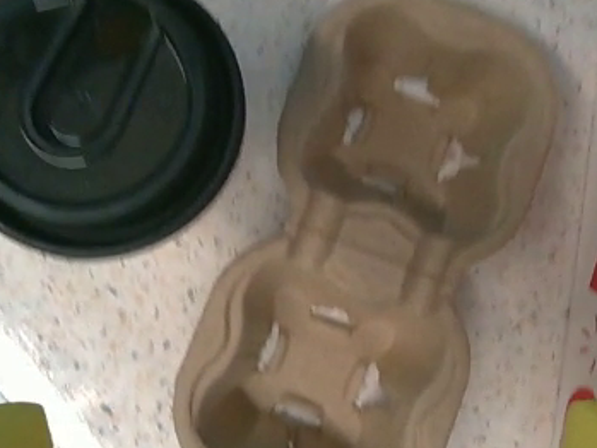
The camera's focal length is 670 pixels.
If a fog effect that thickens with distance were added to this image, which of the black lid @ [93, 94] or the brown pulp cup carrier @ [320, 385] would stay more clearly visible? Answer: the black lid
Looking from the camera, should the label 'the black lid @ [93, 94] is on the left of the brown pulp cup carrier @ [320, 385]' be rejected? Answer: no
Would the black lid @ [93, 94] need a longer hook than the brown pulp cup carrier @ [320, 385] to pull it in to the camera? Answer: no
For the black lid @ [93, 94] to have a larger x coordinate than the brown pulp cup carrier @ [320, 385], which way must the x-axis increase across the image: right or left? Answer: left
